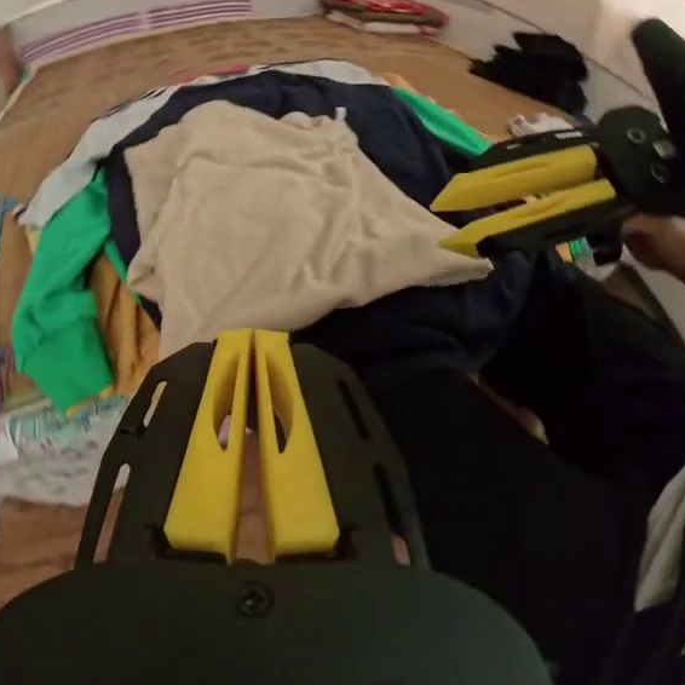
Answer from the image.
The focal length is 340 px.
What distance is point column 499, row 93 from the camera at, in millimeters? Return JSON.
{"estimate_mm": 952}
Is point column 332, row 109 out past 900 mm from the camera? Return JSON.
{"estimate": false}
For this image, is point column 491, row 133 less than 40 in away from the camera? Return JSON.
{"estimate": true}
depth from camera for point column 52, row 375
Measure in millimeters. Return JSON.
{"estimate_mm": 234}
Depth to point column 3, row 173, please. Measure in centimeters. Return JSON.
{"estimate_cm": 39.5}
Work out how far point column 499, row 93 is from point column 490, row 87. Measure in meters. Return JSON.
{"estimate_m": 0.050}
